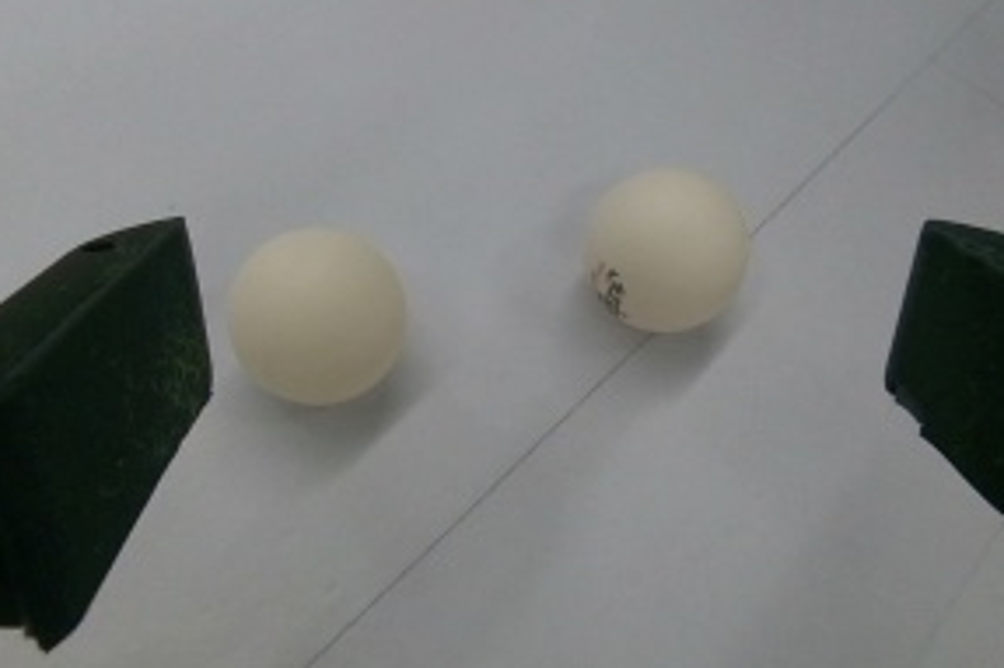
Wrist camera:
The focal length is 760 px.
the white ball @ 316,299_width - 3.6 centimetres
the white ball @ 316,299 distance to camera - 15.8 centimetres
